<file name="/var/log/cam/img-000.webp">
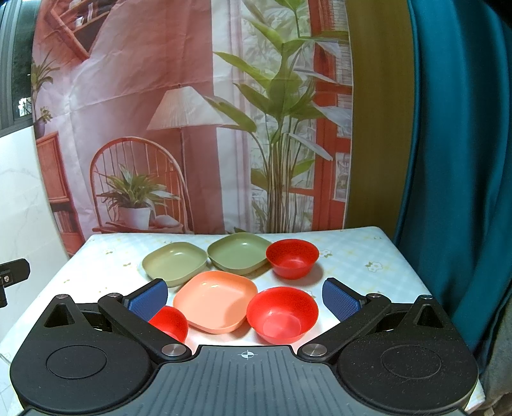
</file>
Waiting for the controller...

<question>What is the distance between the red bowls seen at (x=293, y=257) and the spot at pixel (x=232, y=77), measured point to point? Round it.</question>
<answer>51 centimetres</answer>
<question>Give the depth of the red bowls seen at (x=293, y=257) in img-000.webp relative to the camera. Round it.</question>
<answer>56 centimetres</answer>
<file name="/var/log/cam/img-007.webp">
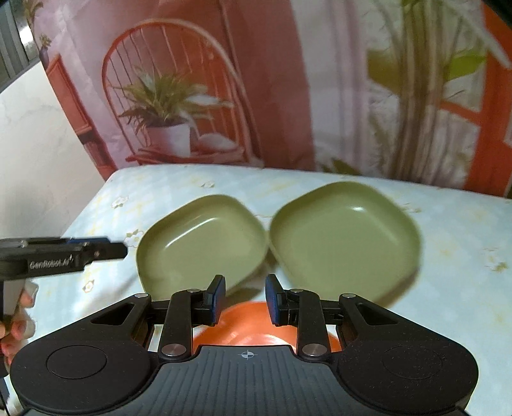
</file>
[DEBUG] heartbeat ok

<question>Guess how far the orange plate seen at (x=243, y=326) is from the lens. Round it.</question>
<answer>20 centimetres</answer>
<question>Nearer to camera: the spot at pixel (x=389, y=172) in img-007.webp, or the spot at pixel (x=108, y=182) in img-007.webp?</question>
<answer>the spot at pixel (x=389, y=172) in img-007.webp</answer>
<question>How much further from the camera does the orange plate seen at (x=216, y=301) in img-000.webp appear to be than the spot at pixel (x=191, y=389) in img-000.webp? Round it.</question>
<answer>42 centimetres</answer>
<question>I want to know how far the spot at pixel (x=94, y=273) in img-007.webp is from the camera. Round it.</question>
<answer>31 centimetres</answer>
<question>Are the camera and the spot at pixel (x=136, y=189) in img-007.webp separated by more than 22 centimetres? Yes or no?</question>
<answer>yes</answer>
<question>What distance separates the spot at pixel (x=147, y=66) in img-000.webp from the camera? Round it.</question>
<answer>57 centimetres</answer>
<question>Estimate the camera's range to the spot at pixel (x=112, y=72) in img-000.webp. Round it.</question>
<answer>58 centimetres</answer>
